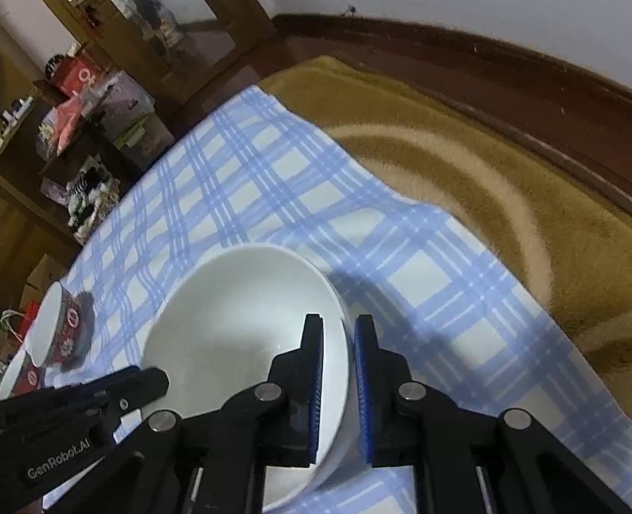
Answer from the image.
- please estimate depth for the spot at pixel column 500, row 288
- Around 17.2 cm.
- What's the straight distance from the spot at pixel column 126, row 234 over to the spot at pixel column 500, row 288?
- Around 39.5 cm, point to point.
- Along the viewing direction, how far away is the spot at pixel column 597, row 162?
- I'd estimate 56.7 cm.
- Depth estimate for the spot at pixel column 541, row 18, please.
- It's 56.5 cm away.
- From where this photo was taken, how far away is the spot at pixel column 502, row 73?
- Roughly 81.1 cm from the viewpoint.
- Let me know the depth of the spot at pixel column 126, row 234.
- 37.7 cm.
- What depth does the camera see the spot at pixel column 413, row 244 at?
- I'd estimate 20.2 cm.
- From the camera, how far is the spot at pixel column 82, row 233?
- 115.1 cm, roughly.
